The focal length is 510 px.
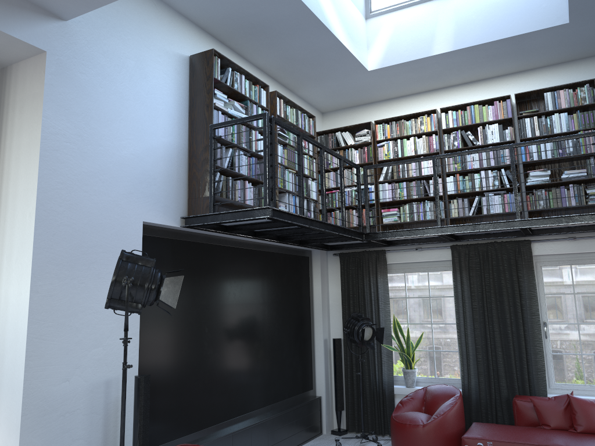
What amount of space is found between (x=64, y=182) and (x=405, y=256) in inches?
180

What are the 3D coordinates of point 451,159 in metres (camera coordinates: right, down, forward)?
(1.95, -0.55, 6.54)

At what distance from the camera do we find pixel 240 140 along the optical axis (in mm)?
5246

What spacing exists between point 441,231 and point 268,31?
2902 mm

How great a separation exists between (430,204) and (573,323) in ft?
6.99

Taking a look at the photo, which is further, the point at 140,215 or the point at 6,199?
the point at 140,215

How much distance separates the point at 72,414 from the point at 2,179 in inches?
67.6

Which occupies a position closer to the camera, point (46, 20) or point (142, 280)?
point (142, 280)

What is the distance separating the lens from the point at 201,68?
4.99m

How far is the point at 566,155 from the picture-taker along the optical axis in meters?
5.91

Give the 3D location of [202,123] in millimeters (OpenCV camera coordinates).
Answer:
(-899, -742, 4871)

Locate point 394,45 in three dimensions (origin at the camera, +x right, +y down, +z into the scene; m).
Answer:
(1.19, -1.92, 6.29)

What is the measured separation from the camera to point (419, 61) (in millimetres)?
6197

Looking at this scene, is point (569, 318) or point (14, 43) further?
point (569, 318)

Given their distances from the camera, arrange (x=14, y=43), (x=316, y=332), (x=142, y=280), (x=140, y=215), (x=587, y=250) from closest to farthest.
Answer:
1. (x=142, y=280)
2. (x=14, y=43)
3. (x=140, y=215)
4. (x=587, y=250)
5. (x=316, y=332)

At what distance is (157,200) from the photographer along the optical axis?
4.48 m

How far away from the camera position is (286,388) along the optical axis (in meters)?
6.24

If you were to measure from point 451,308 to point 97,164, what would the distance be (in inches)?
187

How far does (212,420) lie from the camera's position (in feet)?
16.3

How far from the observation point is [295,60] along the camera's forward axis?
6073 millimetres

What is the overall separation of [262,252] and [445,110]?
119 inches

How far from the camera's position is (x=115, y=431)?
382cm

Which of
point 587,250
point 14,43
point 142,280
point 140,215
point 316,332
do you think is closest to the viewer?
point 142,280
